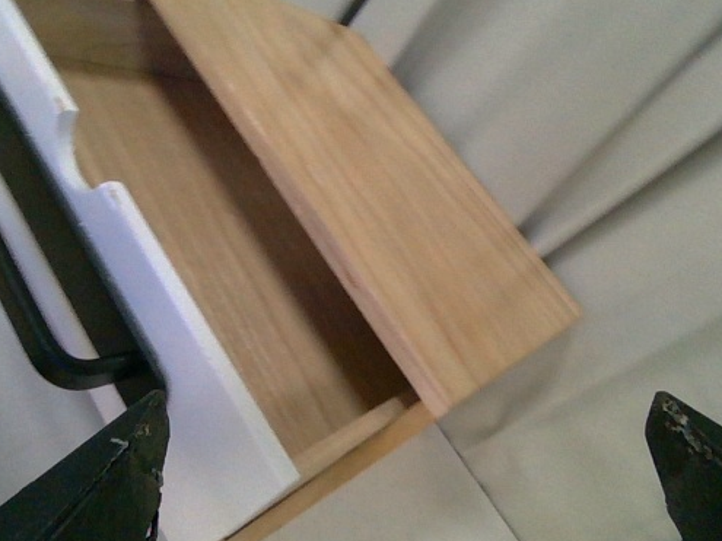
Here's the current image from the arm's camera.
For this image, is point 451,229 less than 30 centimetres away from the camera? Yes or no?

no

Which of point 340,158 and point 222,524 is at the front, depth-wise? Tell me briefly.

point 222,524

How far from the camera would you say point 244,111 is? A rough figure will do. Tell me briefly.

It's 31 centimetres away.

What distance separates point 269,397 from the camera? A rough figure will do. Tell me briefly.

Depth: 31 centimetres.

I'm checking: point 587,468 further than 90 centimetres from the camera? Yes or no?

no

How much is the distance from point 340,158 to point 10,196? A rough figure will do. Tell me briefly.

About 18 centimetres.

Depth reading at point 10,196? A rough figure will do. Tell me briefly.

Roughly 26 centimetres from the viewpoint.

